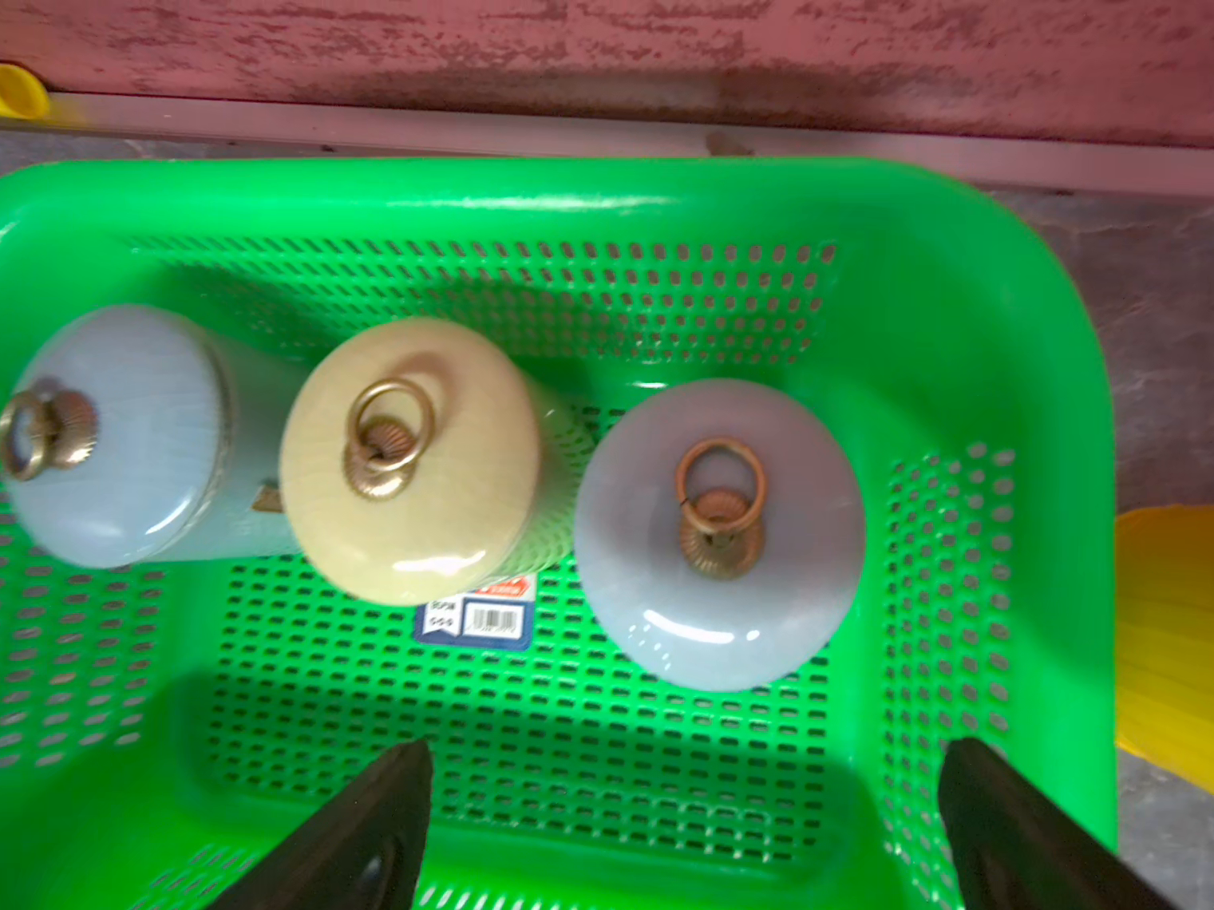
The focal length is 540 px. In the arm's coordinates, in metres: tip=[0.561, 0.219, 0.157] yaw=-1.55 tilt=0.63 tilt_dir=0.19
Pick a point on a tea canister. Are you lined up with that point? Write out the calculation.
Tea canister: pixel (140, 424)
Where the gripper would land if it went straight down: (700, 704)
Gap right in the picture ≈ -0.168 m
Gap up in the picture ≈ 0.071 m
Picture right, in the arm's axes = (cos(yaw), sin(yaw)) = (cos(-1.55), sin(-1.55)) = (0.021, -1.000)
Picture up, in the arm's axes = (-sin(yaw), cos(yaw)) = (1.000, 0.021)
Move = gap right × picture right + gap up × picture up = -0.168 × (0.021, -1.000) + 0.071 × (1.000, 0.021) = (0.067, 0.169) m
Target = tip + move = (0.561, 0.219) + (0.067, 0.169) = (0.628, 0.388) m
Length of the move = √(0.067² + 0.169²) = 0.182 m
Lined up (within 0.02 m)? 0.182 ≥ 0.02, so no
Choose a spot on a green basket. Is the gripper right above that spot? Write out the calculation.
Green basket: pixel (151, 710)
Where the gripper would land if it went straight down: (700, 704)
Gap right in the picture ≈ -0.251 m
Gap up in the picture ≈ -0.029 m
Picture right, in the arm's axes = (cos(yaw), sin(yaw)) = (cos(-1.55), sin(-1.55)) = (0.021, -1.000)
Picture up, in the arm's axes = (-sin(yaw), cos(yaw)) = (1.000, 0.021)
Move = gap right × picture right + gap up × picture up = -0.251 × (0.021, -1.000) + (-0.029) × (1.000, 0.021) = (-0.034, 0.250) m
Target = tip + move = (0.561, 0.219) + (-0.034, 0.250) = (0.527, 0.469) m
Length of the move = √((-0.034)² + 0.250²) = 0.252 m
Lined up (within 0.02 m)? 0.252 ≥ 0.02, so no
